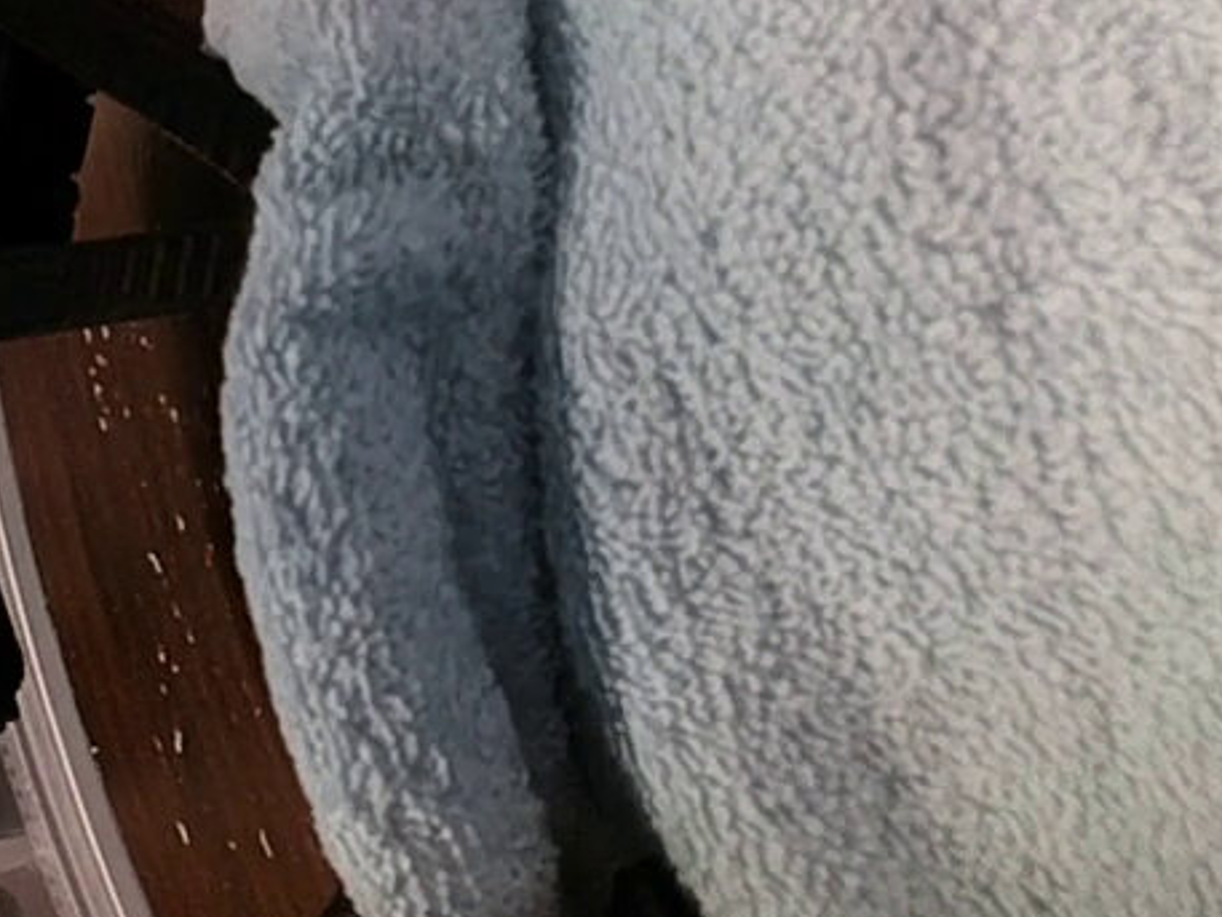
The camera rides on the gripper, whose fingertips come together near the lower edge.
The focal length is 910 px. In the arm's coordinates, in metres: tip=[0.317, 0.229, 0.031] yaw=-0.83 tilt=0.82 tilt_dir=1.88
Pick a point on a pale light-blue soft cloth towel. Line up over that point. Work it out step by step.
Pale light-blue soft cloth towel: at (798, 193)
Going straight down, the gripper lands at: (562, 869)
Error right in the image ≈ 0.029 m
Error up in the image ≈ 0.074 m
Image right, in the arm's axes = (cos(yaw), sin(yaw)) = (cos(-0.83), sin(-0.83)) = (0.675, -0.738)
Image up, in the arm's axes = (-sin(yaw), cos(yaw)) = (0.738, 0.675)
Move = error right × image right + error up × image up = 0.029 × (0.675, -0.738) + 0.074 × (0.738, 0.675) = (0.074, 0.029) m
Goal = tip + move = (0.317, 0.229) + (0.074, 0.029) = (0.391, 0.258) m
Distance to move = √(0.074² + 0.029²) = 0.079 m
Lined up already (within 0.02 m)? 0.079 ≥ 0.02, so no
